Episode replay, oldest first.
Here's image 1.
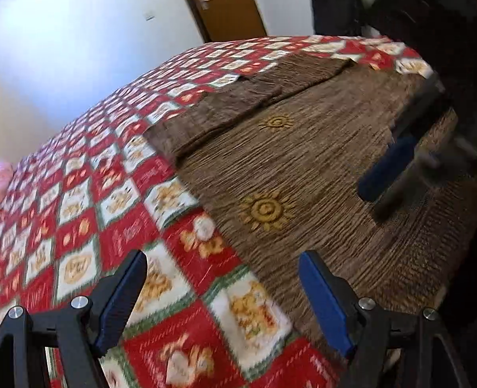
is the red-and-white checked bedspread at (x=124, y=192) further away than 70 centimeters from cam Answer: no
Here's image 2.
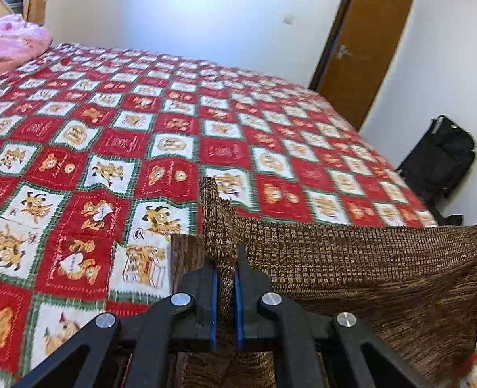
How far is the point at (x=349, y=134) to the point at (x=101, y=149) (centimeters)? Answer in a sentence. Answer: I get 71.2 centimeters.
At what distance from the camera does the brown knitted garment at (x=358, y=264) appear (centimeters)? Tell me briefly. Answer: About 13.4 centimeters from the camera.
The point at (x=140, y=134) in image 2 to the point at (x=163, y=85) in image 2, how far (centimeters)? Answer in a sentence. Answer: They're about 28.6 centimeters apart.
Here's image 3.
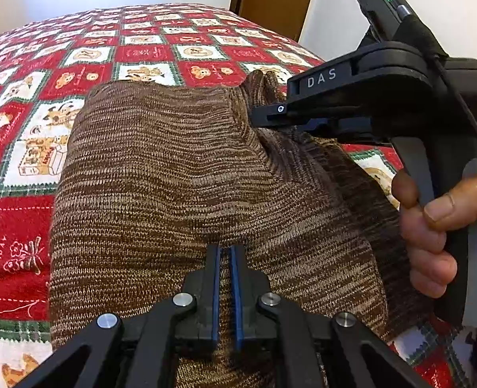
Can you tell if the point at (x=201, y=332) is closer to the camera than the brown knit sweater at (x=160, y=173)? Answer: yes
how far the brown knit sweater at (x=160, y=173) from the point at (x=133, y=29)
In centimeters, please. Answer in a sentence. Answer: I get 41.9 centimeters.
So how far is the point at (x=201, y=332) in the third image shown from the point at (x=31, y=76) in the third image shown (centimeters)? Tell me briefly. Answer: Just about 36.4 centimeters.
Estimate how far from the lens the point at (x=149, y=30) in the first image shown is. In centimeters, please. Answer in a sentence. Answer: I'd estimate 148.3 centimeters.
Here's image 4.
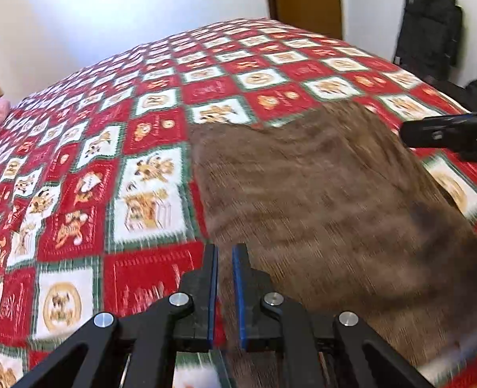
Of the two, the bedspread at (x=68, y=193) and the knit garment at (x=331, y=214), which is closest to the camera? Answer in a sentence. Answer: Pretty sure it's the knit garment.
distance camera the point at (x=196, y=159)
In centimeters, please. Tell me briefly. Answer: 23.8 centimeters from the camera.
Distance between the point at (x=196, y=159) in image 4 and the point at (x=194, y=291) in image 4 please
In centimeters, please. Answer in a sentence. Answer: My estimate is 17.4 centimeters.
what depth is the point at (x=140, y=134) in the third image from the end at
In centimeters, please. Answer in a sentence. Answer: It's roughly 39.7 centimeters from the lens.
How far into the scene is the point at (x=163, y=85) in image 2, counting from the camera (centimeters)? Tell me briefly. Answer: Around 60.4 centimeters.
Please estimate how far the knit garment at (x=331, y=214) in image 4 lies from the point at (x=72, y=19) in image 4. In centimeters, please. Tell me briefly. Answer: approx 171.8 centimeters
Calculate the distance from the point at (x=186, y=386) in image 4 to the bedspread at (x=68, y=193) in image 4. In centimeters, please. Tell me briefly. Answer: approx 25.6 centimeters
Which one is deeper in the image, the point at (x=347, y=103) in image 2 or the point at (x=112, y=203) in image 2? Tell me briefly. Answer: Looks like the point at (x=347, y=103) in image 2.
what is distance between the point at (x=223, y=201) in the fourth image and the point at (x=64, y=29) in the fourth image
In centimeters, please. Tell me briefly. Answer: Approximately 166.5 centimeters.
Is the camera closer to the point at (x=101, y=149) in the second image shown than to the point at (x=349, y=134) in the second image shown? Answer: yes
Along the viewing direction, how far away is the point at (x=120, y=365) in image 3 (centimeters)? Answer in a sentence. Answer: The camera is 5.6 centimeters from the point at (x=120, y=365) in image 3.
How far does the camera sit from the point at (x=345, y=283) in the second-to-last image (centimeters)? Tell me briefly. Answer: 11.1 centimeters or so.
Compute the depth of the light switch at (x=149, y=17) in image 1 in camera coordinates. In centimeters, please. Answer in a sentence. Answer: It's 143.1 centimeters away.
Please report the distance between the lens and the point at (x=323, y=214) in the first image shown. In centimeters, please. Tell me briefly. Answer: About 21.7 centimeters from the camera.
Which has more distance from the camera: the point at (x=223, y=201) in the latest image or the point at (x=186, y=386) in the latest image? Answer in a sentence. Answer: The point at (x=223, y=201) in the latest image lies farther out.
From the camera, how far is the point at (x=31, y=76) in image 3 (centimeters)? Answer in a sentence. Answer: The depth is 21.1 centimeters.
